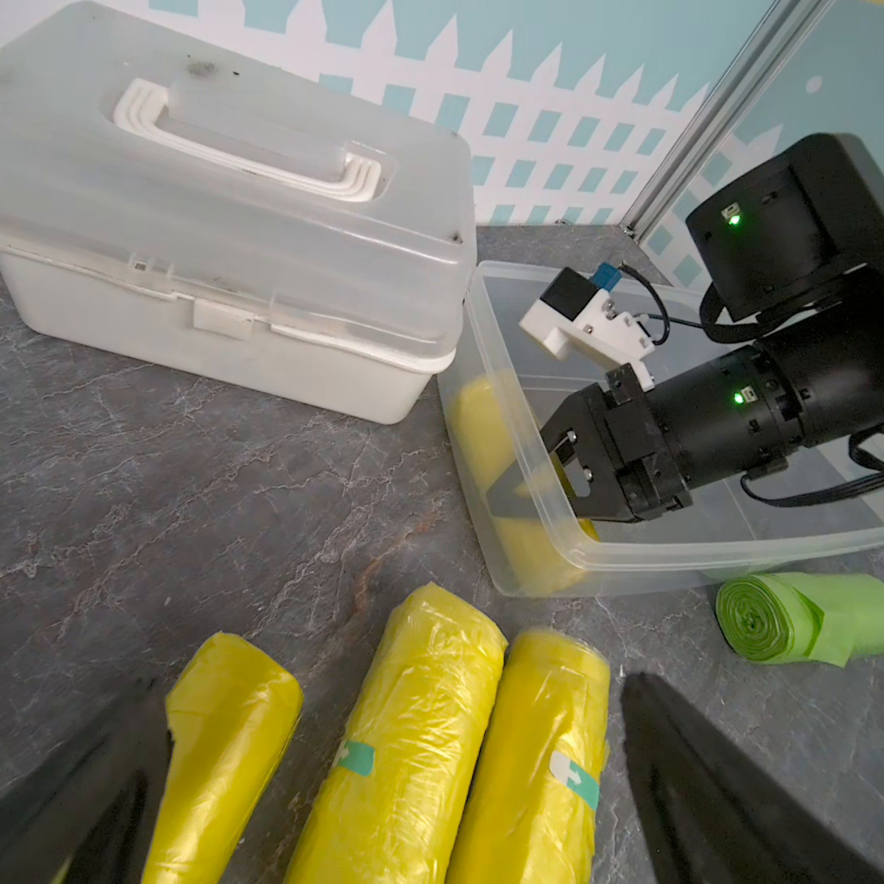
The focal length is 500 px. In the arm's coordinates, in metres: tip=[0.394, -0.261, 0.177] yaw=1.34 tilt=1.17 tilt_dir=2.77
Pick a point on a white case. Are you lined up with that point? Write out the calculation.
White case: at (211, 230)
Going straight down, the gripper lands at: (280, 792)
Gap right in the picture ≈ -0.074 m
Gap up in the picture ≈ 0.203 m
Picture right, in the arm's axes = (cos(yaw), sin(yaw)) = (cos(1.34), sin(1.34)) = (0.229, 0.973)
Picture up, in the arm's axes = (-sin(yaw), cos(yaw)) = (-0.973, 0.229)
Move = gap right * picture right + gap up * picture up = -0.074 * (0.229, 0.973) + 0.203 * (-0.973, 0.229) = (-0.214, -0.026) m
Target = tip + move = (0.394, -0.261) + (-0.214, -0.026) = (0.180, -0.287) m
Length of the move = sqrt((-0.214)^2 + (-0.026)^2) = 0.216 m
Lined up (within 0.02 m)? 0.216 >= 0.02, so no
